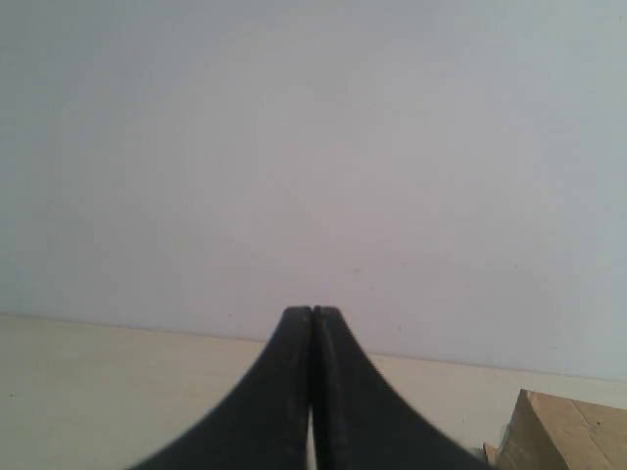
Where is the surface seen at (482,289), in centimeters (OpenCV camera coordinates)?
(25.4, 11.4, 72.3)

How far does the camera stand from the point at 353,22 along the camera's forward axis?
0.610 m

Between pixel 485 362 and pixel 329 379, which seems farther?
pixel 485 362

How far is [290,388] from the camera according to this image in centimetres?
7.9

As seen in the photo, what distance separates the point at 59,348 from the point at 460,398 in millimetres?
527

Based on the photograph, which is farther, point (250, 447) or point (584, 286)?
point (584, 286)

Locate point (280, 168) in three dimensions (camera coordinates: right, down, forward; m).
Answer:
(-0.043, -0.061, 0.657)

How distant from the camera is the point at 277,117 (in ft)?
2.094

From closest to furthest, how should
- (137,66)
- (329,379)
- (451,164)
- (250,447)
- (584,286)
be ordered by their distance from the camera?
1. (250,447)
2. (329,379)
3. (137,66)
4. (451,164)
5. (584,286)

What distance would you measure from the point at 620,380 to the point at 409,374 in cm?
36.9

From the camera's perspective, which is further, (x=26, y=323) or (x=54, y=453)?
(x=26, y=323)

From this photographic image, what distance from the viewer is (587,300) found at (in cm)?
73.7

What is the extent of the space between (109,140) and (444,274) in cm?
50.3

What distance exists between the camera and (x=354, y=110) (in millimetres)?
641

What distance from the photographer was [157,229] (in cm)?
67.2

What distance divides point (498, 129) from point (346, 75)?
0.722 feet

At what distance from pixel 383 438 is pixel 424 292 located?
67.8 centimetres

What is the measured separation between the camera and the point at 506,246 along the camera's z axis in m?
0.706

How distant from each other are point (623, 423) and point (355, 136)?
425 millimetres

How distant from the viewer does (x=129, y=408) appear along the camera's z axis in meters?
0.521

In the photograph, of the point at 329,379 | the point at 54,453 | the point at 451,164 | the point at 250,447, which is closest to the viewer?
the point at 250,447

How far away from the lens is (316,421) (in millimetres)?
95

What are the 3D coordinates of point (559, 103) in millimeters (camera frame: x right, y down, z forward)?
(332, -148, 654)
